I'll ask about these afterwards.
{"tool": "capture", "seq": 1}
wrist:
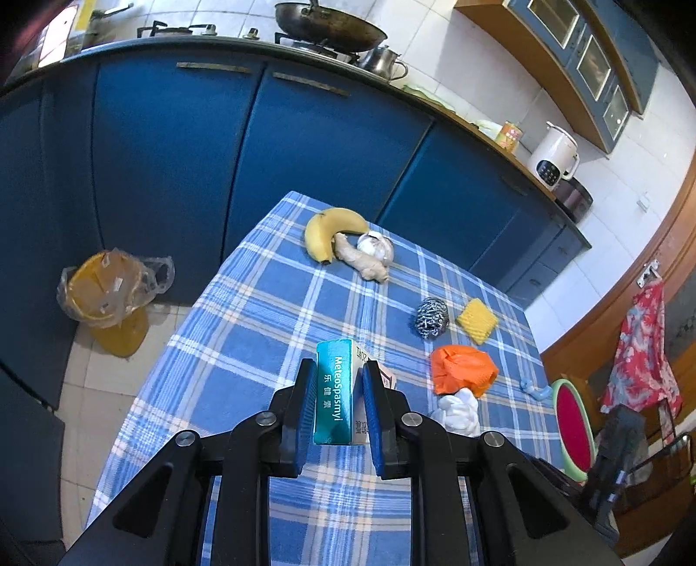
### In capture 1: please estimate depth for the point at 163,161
approx. 42.6 cm

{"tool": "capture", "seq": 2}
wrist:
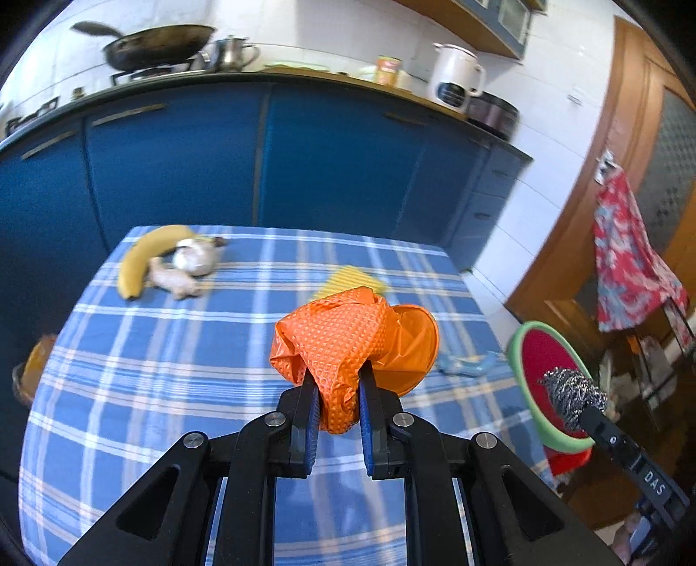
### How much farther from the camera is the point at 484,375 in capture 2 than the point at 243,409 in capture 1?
8.5 cm

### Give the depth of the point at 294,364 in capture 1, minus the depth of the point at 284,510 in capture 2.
8.7 cm

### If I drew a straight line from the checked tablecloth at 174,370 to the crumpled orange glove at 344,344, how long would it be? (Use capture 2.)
approx. 18.7 cm

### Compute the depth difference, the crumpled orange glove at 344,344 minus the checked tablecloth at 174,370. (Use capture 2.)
approx. -9.6 cm

